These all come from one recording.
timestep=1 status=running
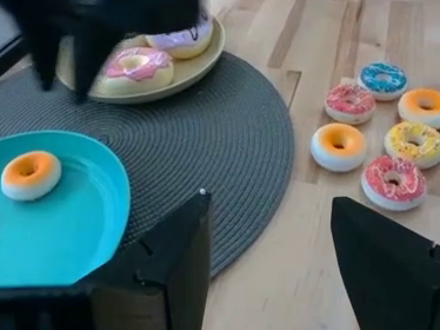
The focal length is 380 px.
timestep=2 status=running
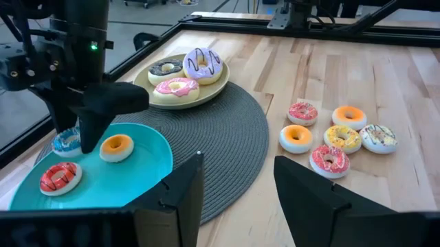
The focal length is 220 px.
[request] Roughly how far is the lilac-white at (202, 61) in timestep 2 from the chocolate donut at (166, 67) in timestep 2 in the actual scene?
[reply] 8.1 cm.
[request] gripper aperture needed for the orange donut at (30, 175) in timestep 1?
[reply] 4.7 cm.
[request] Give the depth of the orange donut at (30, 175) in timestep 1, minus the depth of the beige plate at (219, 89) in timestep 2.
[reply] -9.1 cm.
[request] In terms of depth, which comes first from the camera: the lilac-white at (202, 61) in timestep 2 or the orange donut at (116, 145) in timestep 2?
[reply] The orange donut.
